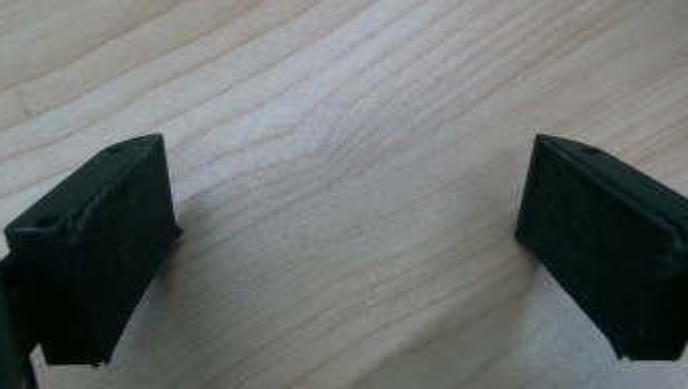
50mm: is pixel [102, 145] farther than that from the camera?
Yes
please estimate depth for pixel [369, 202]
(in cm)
12.7cm
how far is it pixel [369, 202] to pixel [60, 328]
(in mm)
82mm
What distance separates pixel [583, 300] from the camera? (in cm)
8.6cm
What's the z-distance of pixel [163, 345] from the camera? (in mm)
112mm
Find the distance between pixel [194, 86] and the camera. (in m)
0.132m
